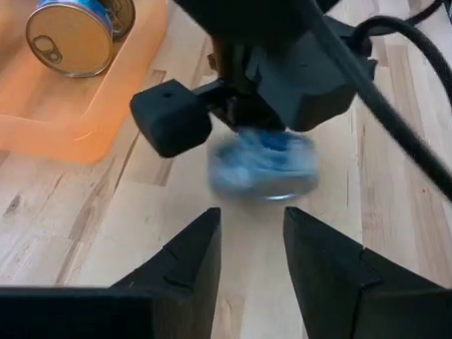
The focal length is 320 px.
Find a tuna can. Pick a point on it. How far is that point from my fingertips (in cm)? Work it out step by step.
Where the fingertips would meet: at (255, 219), depth ~ 11.0 cm
Tuna can: at (68, 30), depth ~ 33.6 cm
Forward = object depth - fingertip depth = 33.6 - 11.0 = 22.6 cm
Right of the fingertips ~ -17.5 cm
Down from the fingertips ~ -15.8 cm
Total distance = sqrt(forward**2 + right**2 + down**2) = sqrt(22.6**2 + (-17.5)**2 + (-15.8)**2) = 32.7 cm
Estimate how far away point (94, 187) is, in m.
0.296
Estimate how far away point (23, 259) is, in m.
0.258
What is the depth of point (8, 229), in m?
0.272
